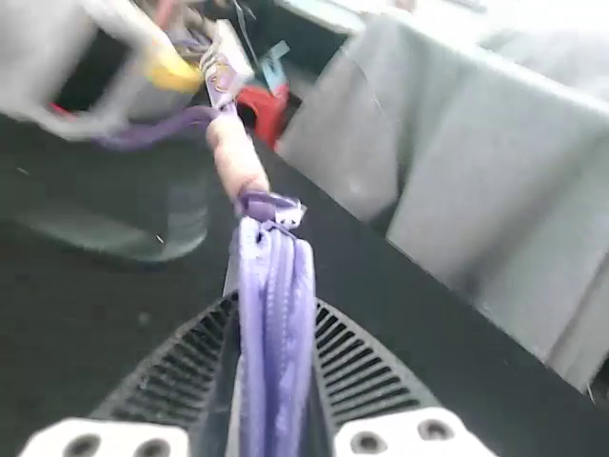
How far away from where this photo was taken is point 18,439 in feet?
0.873

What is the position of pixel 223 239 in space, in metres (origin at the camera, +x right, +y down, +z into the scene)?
(-0.083, 0.017, 0.470)

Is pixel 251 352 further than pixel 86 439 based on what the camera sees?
Yes

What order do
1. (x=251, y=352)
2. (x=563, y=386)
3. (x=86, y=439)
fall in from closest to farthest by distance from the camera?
1. (x=86, y=439)
2. (x=251, y=352)
3. (x=563, y=386)

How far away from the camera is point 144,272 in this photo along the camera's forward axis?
0.402 m

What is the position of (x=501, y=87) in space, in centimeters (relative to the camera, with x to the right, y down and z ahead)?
(27.4, -18.4, 58.4)

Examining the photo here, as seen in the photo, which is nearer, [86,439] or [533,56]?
[86,439]

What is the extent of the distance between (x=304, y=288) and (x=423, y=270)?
0.429 metres

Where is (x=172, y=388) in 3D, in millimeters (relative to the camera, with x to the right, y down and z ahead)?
(-26, 34, 90)

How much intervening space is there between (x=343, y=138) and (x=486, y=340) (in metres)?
0.406

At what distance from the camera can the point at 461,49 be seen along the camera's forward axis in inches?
23.30

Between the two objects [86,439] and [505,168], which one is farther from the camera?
[505,168]

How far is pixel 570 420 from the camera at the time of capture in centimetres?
39.7

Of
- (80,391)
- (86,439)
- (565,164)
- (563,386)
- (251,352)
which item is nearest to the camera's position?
(86,439)

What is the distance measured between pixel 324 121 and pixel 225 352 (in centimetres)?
67.6

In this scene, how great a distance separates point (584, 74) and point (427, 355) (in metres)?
0.419

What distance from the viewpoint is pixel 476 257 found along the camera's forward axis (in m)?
0.661

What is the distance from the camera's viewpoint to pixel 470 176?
63.5 cm

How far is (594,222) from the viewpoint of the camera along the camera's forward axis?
0.592 meters

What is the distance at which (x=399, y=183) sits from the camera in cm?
70.7

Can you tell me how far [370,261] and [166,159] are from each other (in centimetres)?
29.7

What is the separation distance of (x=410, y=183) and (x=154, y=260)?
426 mm

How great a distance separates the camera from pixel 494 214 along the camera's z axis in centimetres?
63.6
